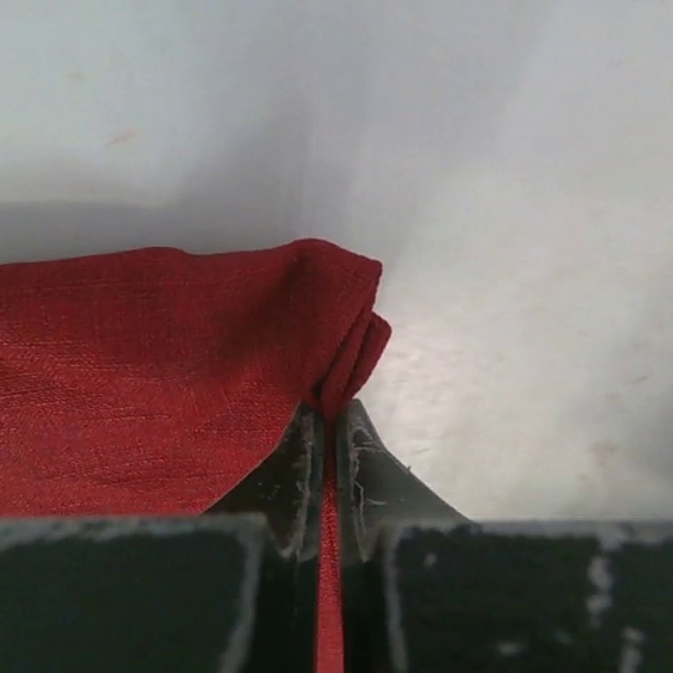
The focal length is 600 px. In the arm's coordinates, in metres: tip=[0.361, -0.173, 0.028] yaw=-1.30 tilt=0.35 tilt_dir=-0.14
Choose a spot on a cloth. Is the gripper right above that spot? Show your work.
Cloth: pixel (73, 386)
Spot straight below the gripper: (326, 368)
Error right in the image ~ -0.063 m
Error up in the image ~ 0.009 m (measured parallel to the ground, though from here the point appears below the landing spot)
Image right, in the arm's axes = (cos(yaw), sin(yaw)) = (cos(-1.30), sin(-1.30)) = (0.267, -0.964)
Image up, in the arm's axes = (-sin(yaw), cos(yaw)) = (0.964, 0.267)
Move = error right * image right + error up * image up = -0.063 * (0.267, -0.964) + 0.009 * (0.964, 0.267) = (-0.008, 0.063) m
Target = tip + move = (0.361, -0.173) + (-0.008, 0.063) = (0.353, -0.110) m
Length of the move = sqrt((-0.008)**2 + 0.063**2) = 0.064 m
Lined up (within 0.02 m)? 0.064 >= 0.02, so no
